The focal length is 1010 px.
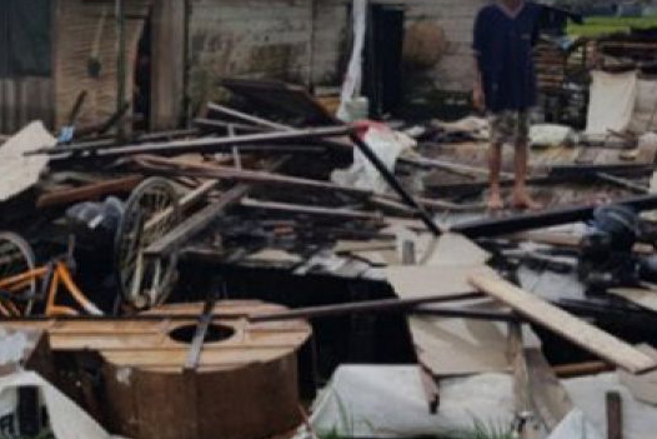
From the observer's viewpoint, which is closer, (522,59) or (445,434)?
(445,434)

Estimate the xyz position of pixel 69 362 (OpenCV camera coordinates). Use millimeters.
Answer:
(-1456, 801, 5580)

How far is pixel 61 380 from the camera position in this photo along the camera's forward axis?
5591 mm

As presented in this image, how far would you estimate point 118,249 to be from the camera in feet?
21.1

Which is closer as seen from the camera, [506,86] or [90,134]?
[506,86]

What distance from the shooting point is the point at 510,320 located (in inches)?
220

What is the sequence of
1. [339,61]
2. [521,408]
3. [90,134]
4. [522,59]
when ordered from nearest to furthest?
[521,408]
[522,59]
[90,134]
[339,61]

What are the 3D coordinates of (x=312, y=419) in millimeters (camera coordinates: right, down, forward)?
(-91, 1044, 5370)

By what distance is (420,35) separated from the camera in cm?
1714

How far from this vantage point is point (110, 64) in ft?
39.8

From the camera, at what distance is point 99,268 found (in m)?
7.31

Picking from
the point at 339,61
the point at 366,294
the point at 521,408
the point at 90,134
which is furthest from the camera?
the point at 339,61

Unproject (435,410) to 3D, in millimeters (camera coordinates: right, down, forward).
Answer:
(520, 951, 5199)

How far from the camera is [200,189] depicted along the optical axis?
7.57m

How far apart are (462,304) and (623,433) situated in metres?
1.17

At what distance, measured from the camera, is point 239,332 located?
18.9 feet

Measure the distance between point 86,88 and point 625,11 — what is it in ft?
122

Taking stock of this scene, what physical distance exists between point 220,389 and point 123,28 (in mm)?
7306

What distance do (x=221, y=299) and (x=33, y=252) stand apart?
1.39 m

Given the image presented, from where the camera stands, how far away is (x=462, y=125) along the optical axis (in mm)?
14106

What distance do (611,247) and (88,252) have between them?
3491 millimetres

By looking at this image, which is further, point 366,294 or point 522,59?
point 522,59

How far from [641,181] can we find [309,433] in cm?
561
